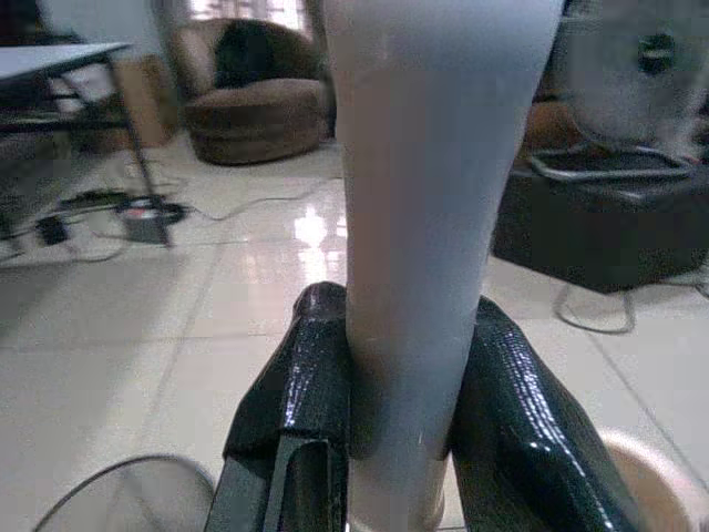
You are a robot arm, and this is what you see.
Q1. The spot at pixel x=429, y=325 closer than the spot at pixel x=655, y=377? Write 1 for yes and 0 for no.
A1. 1

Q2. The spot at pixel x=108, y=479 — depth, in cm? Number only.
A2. 57.2

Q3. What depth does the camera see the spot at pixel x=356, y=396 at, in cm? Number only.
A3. 7.2

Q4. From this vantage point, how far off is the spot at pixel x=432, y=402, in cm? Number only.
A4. 7.0

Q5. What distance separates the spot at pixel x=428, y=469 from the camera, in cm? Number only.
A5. 8.2

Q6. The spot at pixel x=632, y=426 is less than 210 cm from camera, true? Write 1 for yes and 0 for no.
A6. 1

